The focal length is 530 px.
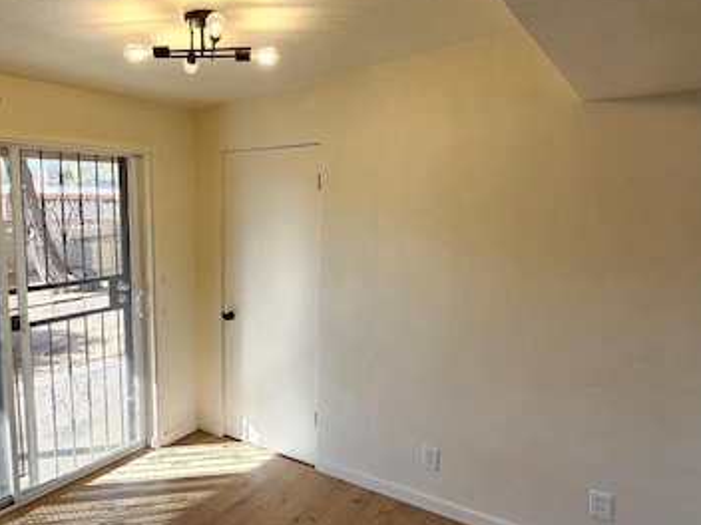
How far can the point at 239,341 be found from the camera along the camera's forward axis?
11.2 ft

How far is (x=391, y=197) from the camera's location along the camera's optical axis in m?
2.75

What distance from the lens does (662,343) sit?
229 cm

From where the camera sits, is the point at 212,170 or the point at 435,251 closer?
the point at 435,251

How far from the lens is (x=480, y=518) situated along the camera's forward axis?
8.82 ft

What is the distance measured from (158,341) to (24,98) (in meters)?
1.63

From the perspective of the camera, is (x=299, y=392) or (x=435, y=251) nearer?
(x=435, y=251)

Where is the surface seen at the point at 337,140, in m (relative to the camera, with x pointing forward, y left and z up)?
(2.88, 0.09, 0.66)

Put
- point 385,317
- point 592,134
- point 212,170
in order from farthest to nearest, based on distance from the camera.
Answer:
point 212,170, point 385,317, point 592,134

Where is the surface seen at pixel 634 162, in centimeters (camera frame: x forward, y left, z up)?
(225, -104, 38)

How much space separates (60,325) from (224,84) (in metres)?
1.62

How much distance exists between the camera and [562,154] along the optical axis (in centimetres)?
235

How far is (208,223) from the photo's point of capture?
3431 mm

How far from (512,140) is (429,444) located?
1.52 metres

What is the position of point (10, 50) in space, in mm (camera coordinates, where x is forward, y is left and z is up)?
(1988, 1421, 894)

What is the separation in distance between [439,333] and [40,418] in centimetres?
220

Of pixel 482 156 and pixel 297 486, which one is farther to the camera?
pixel 297 486

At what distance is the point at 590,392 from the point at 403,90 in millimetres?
1578

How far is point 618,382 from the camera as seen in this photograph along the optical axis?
2365mm

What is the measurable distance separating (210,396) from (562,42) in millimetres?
2975

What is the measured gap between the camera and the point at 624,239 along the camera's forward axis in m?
2.30

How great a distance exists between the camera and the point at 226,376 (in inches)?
138

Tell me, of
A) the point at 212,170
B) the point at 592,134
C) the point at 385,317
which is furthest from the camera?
the point at 212,170
